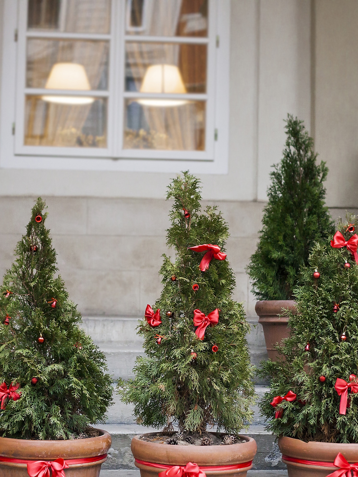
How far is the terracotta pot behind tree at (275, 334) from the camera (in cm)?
441.4
